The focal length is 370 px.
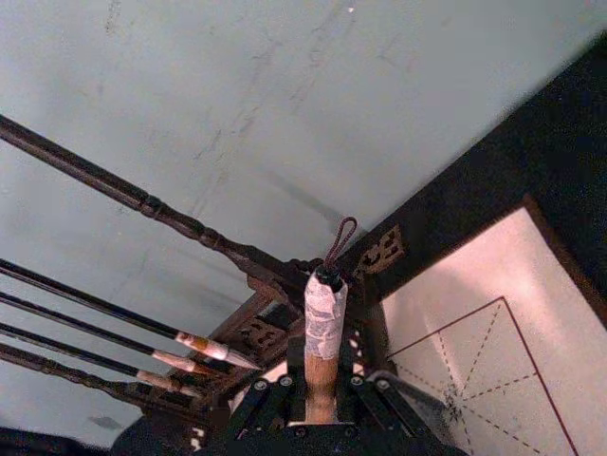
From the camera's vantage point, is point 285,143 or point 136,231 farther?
point 136,231

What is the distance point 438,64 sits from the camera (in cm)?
28.7

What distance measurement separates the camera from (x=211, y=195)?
0.376m

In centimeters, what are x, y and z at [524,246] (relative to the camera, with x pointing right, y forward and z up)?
(14.2, 23.7, -1.2)

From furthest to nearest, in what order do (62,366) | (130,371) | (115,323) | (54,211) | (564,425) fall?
(115,323), (54,211), (62,366), (130,371), (564,425)

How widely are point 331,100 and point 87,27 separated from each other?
0.190 metres

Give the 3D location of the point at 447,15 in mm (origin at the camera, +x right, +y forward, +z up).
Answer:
(104, 264, 152)

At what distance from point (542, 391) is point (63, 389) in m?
0.789

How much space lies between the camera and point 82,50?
28.2 cm

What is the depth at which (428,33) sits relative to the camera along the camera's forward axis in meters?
0.273

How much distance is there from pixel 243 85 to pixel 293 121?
2.00 inches

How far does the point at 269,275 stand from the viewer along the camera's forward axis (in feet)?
0.852

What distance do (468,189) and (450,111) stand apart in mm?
67

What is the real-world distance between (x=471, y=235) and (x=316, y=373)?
184 millimetres

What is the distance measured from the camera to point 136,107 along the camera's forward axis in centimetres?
31.3

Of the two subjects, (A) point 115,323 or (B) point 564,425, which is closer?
(B) point 564,425

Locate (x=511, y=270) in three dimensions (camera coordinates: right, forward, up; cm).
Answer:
(13.4, 23.7, -2.7)

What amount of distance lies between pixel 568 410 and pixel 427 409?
2.74 inches

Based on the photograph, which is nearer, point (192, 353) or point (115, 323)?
point (192, 353)

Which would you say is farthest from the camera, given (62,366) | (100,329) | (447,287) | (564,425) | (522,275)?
(62,366)

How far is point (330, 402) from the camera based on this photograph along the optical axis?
0.153 m

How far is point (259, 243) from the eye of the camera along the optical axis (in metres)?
0.422

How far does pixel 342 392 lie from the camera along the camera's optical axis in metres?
0.146
